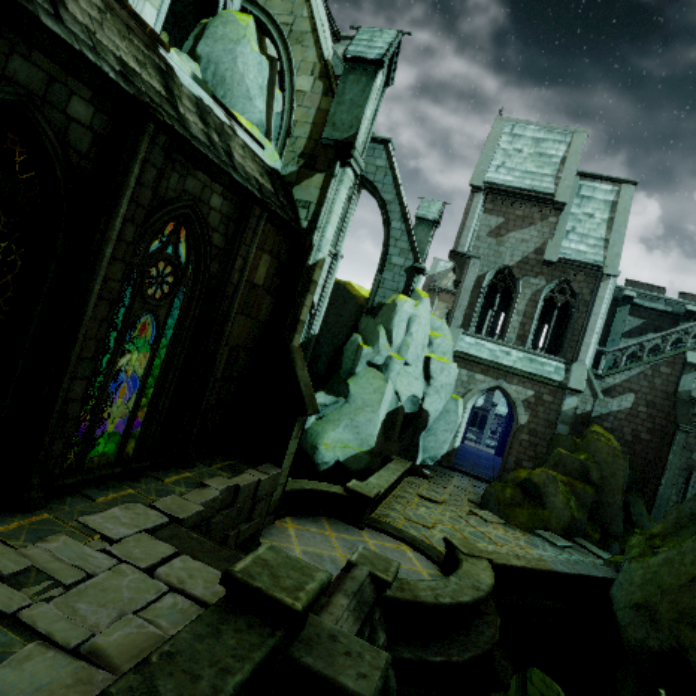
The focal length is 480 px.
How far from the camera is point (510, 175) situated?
27.4m

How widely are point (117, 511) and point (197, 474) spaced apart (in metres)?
2.57

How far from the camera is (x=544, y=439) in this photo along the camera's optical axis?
82.8ft

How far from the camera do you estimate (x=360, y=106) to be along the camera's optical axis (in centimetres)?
1174

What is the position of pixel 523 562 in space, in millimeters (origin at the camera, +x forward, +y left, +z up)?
(13222, -4787, -5813)

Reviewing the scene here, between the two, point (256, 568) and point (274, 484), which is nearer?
point (256, 568)

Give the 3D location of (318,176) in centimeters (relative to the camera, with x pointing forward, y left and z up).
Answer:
(1209, 74, 440)

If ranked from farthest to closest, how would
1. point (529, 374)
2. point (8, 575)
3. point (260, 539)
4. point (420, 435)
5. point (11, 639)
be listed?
point (529, 374) → point (420, 435) → point (260, 539) → point (8, 575) → point (11, 639)

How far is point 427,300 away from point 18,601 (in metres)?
20.2

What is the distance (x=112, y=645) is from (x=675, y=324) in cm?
3121

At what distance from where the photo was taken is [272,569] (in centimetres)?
526

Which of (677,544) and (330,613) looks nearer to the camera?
(330,613)

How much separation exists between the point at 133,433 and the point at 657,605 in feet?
41.1

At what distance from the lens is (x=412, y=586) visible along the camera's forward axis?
31.3ft

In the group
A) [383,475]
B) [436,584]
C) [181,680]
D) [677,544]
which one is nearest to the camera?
[181,680]

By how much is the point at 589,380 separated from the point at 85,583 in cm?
2547

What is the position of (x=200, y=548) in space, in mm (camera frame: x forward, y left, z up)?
(7119, 2140, -2910)

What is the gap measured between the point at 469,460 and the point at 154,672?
28366 millimetres

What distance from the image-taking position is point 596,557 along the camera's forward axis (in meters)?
18.2

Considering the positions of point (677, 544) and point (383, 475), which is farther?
point (383, 475)

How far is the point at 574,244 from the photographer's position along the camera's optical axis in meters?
26.3

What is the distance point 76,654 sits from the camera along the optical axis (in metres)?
4.53

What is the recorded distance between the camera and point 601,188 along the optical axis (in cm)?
2782
